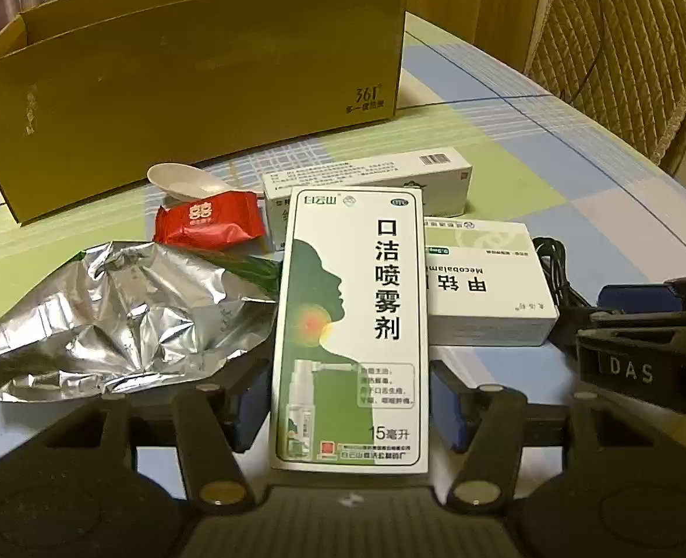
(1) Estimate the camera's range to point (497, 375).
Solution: The depth is 7.8 in.
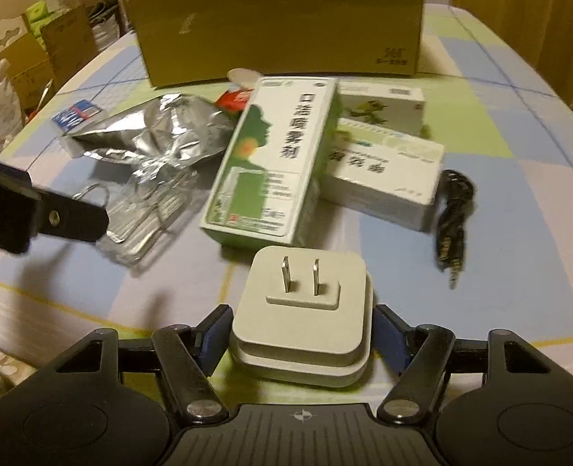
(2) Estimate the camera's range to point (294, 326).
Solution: The depth is 4.6 in.
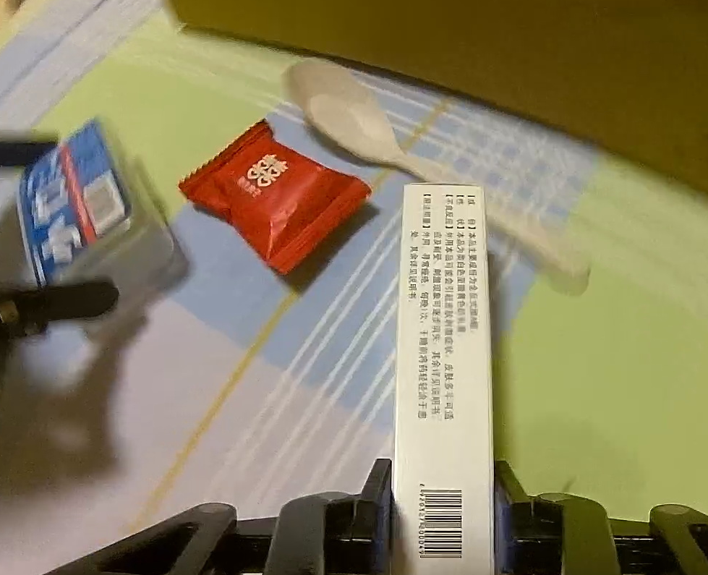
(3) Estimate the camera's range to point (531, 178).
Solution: The depth is 8.5 in.
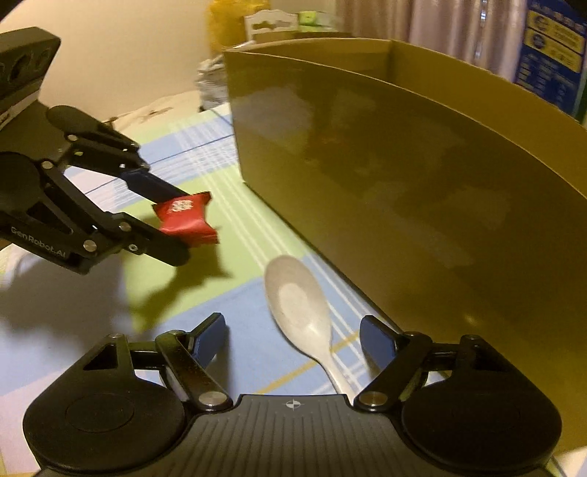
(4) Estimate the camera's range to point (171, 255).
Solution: The depth is 6.0 in.
